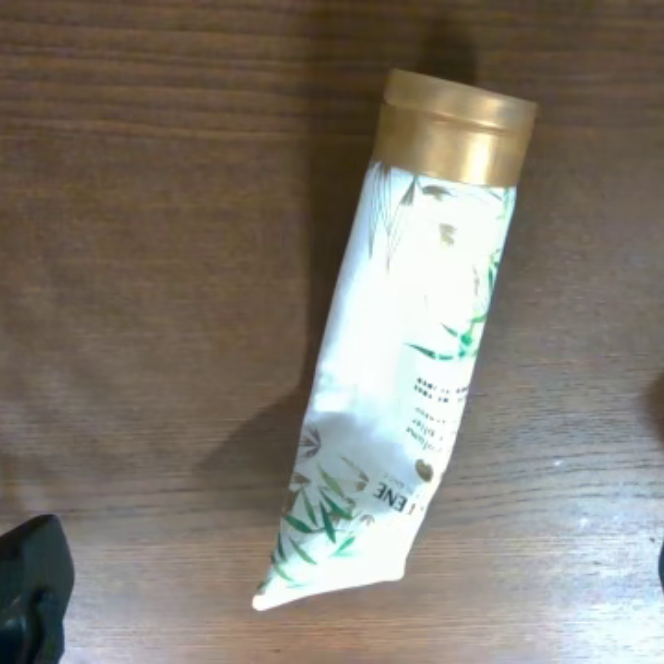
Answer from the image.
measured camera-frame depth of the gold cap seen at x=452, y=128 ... 16.9 centimeters
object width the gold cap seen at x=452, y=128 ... 2.6 centimeters
